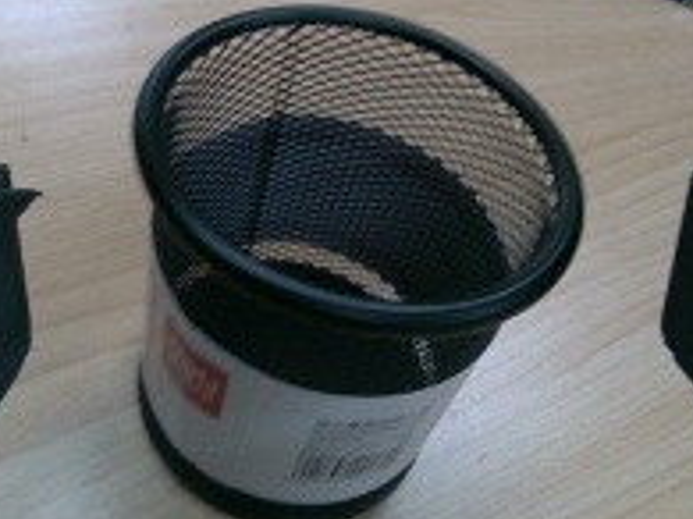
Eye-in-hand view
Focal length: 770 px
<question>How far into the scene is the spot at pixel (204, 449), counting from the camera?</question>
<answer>182 mm</answer>
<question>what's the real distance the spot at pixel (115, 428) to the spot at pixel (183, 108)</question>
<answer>94 mm</answer>
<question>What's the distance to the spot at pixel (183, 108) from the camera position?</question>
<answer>163 mm</answer>
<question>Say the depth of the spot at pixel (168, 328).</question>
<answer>165 mm</answer>
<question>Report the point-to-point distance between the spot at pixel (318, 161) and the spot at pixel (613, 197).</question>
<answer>158 mm</answer>
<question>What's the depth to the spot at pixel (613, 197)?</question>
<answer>316 mm</answer>
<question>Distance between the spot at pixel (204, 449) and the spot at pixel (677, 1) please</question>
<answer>387 mm</answer>
